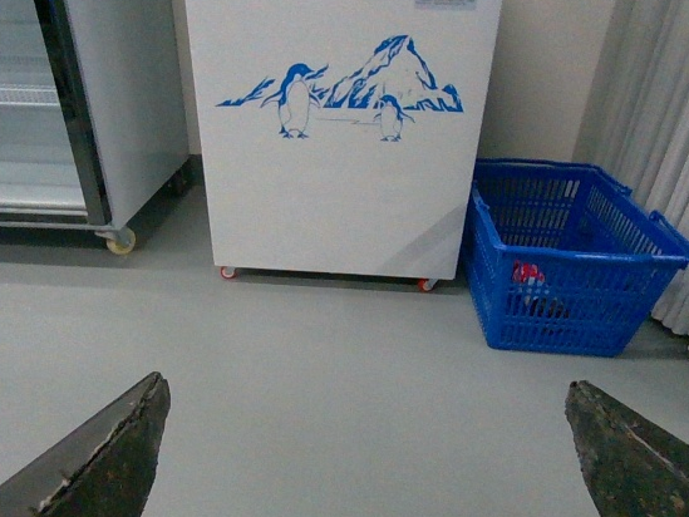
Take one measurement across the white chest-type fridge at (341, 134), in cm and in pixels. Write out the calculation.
Real size ~ 49.8 cm
Edges: (200, 134), (478, 134)
Size in the image = 478 - 200 = 278 px
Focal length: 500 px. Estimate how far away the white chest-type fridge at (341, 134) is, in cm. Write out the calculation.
Depth = focal length * real size / size in the image = 500 * 49.8 / 278 = 89.6 cm
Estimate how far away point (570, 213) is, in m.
1.182
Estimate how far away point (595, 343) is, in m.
0.880
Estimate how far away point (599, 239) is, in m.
1.079
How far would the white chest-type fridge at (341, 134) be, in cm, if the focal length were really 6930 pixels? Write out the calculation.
Depth = focal length * real size / size in the image = 6930 * 49.8 / 278 = 1241.4 cm
